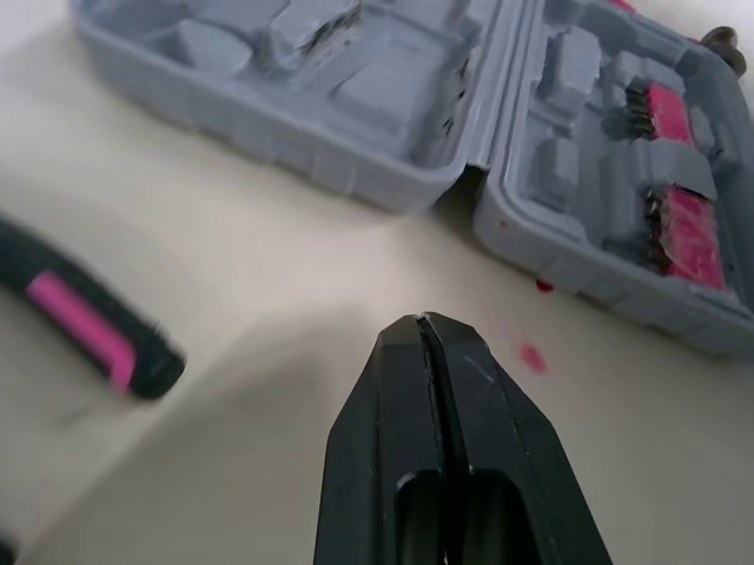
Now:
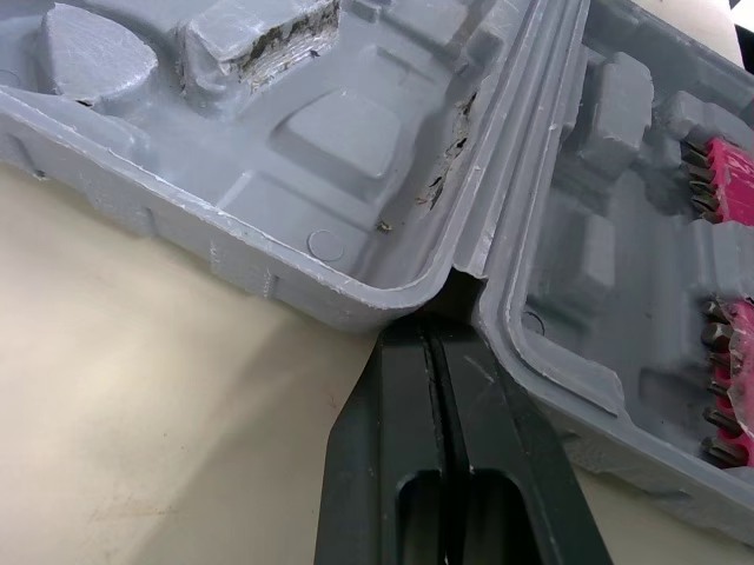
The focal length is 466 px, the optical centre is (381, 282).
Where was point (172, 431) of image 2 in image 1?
hidden
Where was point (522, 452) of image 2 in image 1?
on the gripper
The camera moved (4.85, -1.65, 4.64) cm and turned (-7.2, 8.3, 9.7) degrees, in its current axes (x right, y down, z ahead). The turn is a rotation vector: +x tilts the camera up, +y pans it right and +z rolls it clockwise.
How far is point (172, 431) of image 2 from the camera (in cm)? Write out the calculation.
In image 1: hidden, so can't triangulate
Estimated depth: about 7.9 cm
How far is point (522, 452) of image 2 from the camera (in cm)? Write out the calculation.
In image 1: it moves with the camera, so can't triangulate
Estimated depth: about 5.7 cm
